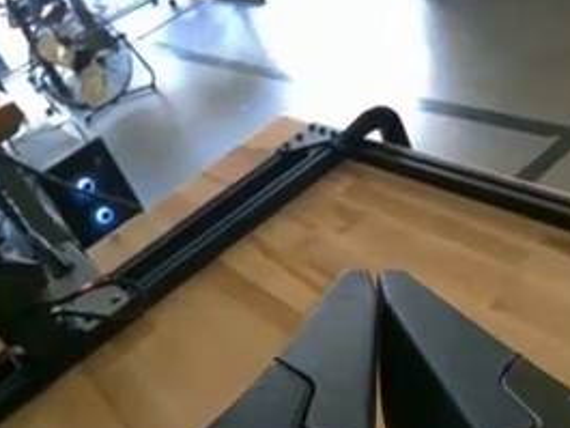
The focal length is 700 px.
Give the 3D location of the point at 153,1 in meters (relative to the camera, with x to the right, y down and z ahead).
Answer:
(-0.915, -1.496, 4.899)

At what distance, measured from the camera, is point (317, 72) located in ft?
10.89

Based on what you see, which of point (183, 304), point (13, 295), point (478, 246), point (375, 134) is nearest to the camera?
point (478, 246)

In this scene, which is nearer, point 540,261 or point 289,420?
point 289,420

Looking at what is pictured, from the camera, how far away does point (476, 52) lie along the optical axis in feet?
9.27

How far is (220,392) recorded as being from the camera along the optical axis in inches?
22.30

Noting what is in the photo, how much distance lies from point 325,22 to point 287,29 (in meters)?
0.28

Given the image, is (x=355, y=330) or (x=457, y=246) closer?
(x=355, y=330)

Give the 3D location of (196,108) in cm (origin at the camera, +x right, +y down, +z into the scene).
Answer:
(-43.7, -53.1, 351.9)

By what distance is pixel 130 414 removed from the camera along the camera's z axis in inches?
23.14

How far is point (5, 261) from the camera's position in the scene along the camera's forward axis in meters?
0.63

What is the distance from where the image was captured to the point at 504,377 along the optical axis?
0.07m

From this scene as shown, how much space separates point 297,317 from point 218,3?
4650 mm

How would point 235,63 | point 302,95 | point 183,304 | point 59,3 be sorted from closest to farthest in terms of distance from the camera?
point 183,304 → point 302,95 → point 235,63 → point 59,3

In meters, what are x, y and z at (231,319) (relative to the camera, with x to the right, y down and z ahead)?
(-0.047, 0.093, 0.634)

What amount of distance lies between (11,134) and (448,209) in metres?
1.23

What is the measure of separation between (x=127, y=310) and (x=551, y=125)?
186.7 centimetres

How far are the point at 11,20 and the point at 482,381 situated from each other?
174.37 inches

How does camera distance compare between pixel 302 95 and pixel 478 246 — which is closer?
pixel 478 246

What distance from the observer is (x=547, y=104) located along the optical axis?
2.32m

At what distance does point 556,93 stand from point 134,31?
3334 mm

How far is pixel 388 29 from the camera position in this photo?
3.40 meters

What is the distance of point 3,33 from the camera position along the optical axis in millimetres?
4281
